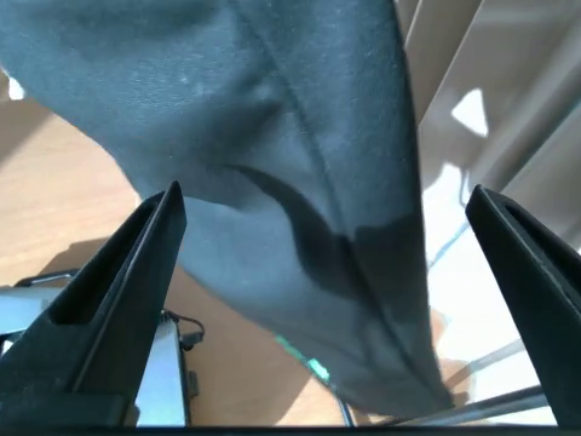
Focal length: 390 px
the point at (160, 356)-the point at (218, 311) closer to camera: point at (160, 356)
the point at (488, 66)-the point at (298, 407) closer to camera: point at (488, 66)
